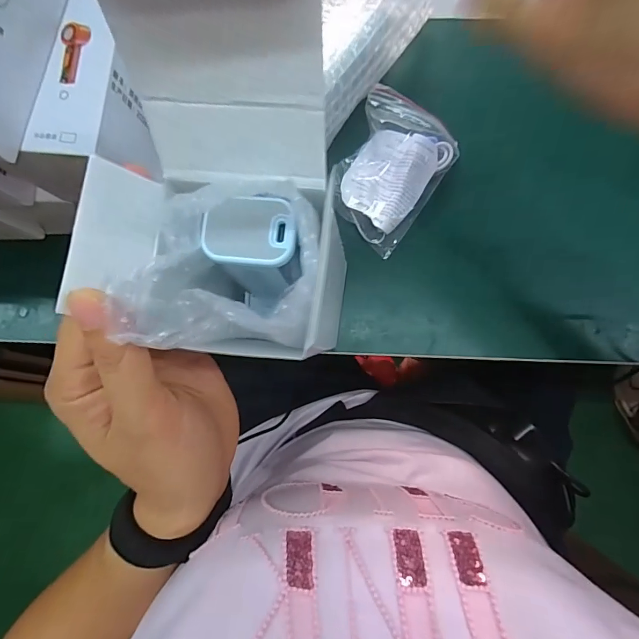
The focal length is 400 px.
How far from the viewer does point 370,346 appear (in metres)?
0.322

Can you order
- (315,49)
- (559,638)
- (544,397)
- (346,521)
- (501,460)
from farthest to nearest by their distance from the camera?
(544,397) > (501,460) > (346,521) > (559,638) > (315,49)

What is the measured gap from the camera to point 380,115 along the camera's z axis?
0.323 meters

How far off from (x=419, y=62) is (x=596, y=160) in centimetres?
16.9

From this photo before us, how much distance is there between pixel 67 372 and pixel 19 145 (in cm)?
12.1

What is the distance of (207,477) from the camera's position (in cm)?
19.1

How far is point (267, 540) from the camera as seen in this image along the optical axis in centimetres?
18.7

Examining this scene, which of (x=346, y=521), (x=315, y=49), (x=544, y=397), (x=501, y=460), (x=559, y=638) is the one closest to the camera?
(x=315, y=49)

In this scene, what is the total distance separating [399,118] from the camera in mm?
321

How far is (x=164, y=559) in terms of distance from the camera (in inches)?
8.09

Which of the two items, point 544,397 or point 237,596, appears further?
point 544,397

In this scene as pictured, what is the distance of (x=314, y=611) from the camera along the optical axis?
0.165 m

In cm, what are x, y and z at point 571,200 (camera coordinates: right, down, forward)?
(20.0, -9.5, 31.5)

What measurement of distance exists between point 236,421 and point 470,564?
0.134m

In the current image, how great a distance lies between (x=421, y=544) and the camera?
18.5cm

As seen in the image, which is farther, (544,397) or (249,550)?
(544,397)

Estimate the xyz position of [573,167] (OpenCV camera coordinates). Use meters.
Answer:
(0.198, -0.118, 0.310)

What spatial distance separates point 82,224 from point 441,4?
0.336 m

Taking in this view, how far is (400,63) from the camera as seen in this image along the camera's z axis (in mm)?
356

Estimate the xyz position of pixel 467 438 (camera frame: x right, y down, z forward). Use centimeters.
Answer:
(13.3, 10.7, 35.5)

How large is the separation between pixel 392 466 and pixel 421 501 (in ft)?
0.303

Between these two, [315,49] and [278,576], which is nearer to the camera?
[315,49]
